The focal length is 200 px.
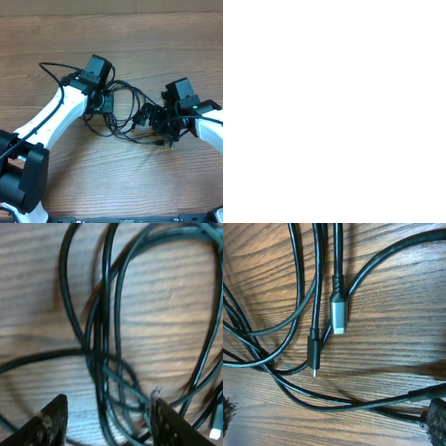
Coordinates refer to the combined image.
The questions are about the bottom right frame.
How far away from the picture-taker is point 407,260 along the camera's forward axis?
106mm

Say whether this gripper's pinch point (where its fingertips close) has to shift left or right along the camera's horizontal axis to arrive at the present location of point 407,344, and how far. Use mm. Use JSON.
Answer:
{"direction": "right", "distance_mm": 46}

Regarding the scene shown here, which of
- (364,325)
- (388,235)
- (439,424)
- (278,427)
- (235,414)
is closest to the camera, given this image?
(439,424)

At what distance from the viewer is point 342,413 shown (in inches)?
7.01

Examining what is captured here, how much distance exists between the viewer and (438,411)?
8.6cm

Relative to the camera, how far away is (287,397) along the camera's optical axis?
0.21 m

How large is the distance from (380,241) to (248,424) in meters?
0.31

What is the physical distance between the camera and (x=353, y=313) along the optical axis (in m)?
0.14

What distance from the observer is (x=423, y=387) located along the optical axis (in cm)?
12.8

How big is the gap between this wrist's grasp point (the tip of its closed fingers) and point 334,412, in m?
0.09

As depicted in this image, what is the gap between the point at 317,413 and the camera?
0.645ft

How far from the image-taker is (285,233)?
0.14 metres

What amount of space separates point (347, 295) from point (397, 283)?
0.03 metres

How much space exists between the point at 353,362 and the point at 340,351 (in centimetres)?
1.3

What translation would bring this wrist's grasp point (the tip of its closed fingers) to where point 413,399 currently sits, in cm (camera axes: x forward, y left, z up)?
(2.5, -4.9, -0.4)

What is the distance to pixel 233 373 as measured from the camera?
0.26 m

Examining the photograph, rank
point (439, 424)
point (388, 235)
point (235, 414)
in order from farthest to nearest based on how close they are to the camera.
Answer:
point (235, 414) → point (388, 235) → point (439, 424)

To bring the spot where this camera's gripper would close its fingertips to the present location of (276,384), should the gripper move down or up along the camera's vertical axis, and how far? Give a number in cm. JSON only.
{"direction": "down", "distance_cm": 2.0}

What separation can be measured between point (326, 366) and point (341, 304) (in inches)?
2.52

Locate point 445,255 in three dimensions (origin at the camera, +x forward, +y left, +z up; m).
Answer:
(0.096, -0.053, 0.038)

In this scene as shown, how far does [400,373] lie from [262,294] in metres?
0.13

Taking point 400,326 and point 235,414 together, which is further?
point 235,414

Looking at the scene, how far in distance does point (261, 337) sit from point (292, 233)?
0.11 m

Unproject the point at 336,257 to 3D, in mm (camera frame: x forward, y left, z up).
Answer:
(116, -1, 44)

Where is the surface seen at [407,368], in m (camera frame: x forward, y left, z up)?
(0.129, -0.046, -0.022)

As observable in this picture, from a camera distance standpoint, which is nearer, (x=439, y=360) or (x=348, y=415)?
(x=439, y=360)

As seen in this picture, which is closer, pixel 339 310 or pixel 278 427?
pixel 339 310
